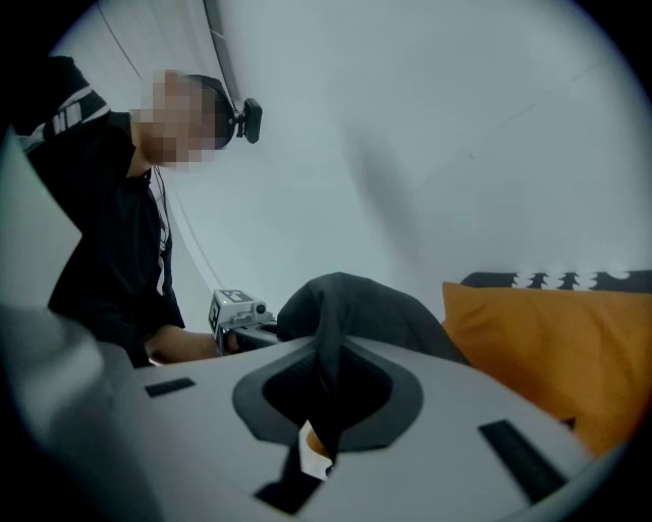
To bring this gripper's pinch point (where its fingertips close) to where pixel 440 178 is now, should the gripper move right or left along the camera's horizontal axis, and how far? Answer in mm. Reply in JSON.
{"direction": "right", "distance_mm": 261}

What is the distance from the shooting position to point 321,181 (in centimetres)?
79.0

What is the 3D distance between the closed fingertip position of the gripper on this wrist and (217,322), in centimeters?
21.5

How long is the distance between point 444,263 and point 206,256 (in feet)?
4.688

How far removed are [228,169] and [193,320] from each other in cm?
138.7

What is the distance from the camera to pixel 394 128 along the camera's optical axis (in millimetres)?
297

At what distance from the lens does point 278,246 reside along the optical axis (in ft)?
3.644

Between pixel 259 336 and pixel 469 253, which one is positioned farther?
pixel 469 253

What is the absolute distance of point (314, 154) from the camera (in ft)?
2.250

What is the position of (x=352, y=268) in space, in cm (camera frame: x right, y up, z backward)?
(16.8, -6.2, -105.1)

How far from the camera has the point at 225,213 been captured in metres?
1.047

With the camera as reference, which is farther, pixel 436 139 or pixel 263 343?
pixel 436 139

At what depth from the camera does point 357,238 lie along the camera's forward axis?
2.665 ft

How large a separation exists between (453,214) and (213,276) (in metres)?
1.391

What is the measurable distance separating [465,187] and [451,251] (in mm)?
186

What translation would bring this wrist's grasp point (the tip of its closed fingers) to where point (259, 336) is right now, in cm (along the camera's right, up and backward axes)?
(-9.2, -5.7, -8.8)

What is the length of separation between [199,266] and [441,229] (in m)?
1.456

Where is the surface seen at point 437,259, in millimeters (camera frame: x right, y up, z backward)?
(340, 1, -422)

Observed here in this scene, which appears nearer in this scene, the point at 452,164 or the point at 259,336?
the point at 259,336

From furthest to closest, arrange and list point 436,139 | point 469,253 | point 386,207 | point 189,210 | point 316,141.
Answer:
point 189,210 > point 316,141 > point 386,207 > point 469,253 > point 436,139

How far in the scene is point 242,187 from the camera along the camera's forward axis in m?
1.078

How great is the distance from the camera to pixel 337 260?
1.104m

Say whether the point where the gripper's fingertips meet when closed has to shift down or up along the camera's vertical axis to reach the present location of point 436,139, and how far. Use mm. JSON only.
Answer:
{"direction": "up", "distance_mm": 304}

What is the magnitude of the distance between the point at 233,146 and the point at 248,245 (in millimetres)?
951

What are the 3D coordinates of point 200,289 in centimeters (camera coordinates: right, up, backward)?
(-115.2, -26.4, -113.2)

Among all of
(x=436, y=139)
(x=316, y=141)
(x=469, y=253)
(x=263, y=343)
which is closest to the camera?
(x=263, y=343)

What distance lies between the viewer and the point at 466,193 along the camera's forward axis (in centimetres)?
24.6
